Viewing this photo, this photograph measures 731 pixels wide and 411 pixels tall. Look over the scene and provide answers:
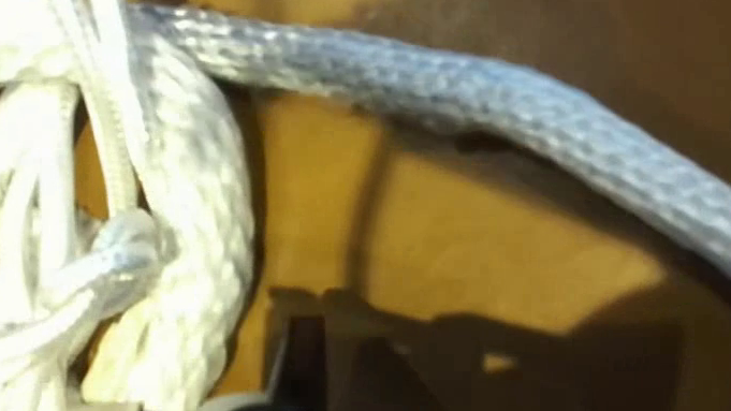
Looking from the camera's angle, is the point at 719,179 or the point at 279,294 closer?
the point at 719,179

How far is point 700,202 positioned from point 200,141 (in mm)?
96

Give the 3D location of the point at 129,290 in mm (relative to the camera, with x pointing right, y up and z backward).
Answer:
(-49, -18, -166)

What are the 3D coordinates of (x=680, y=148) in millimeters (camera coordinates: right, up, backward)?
(61, 11, -151)

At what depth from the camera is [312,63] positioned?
15.6cm

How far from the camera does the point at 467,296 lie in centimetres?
16.4

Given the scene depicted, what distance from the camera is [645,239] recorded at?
15.4 centimetres

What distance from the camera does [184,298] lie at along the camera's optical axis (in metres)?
0.165

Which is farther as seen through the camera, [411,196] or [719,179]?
[411,196]

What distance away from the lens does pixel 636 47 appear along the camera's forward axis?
15.2 cm

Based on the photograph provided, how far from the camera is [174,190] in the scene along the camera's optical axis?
0.162 meters

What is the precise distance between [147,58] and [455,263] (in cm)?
7.5

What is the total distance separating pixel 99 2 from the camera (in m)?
0.159

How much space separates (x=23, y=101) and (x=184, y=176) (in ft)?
0.143

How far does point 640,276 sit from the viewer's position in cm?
15.5

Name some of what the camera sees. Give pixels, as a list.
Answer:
- braided cord (574, 125)
